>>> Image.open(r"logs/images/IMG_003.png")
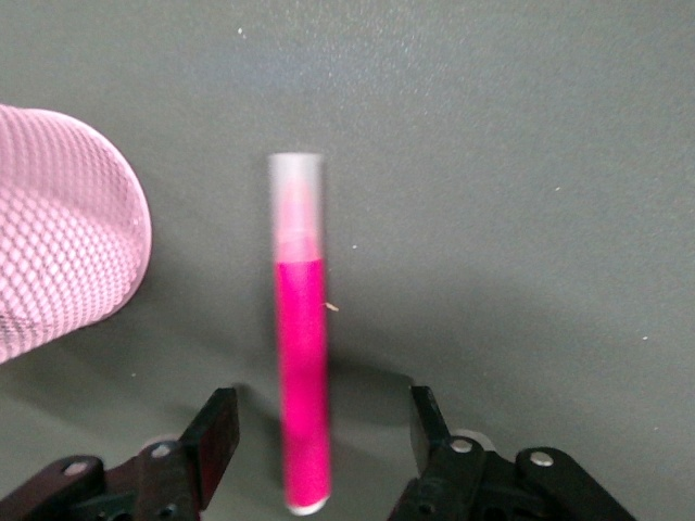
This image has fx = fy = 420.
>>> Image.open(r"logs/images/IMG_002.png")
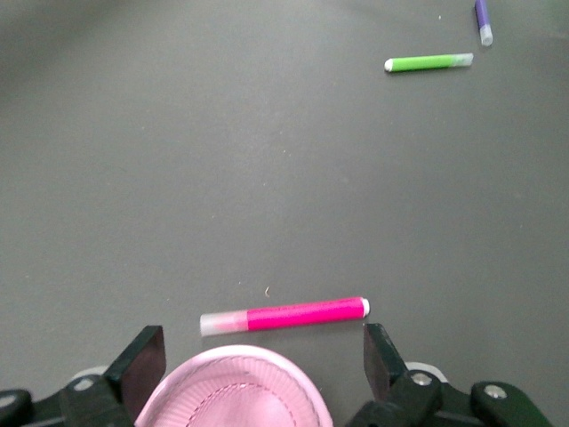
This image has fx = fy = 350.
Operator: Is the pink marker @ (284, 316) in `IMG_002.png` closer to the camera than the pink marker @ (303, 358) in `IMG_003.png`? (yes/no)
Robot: No.
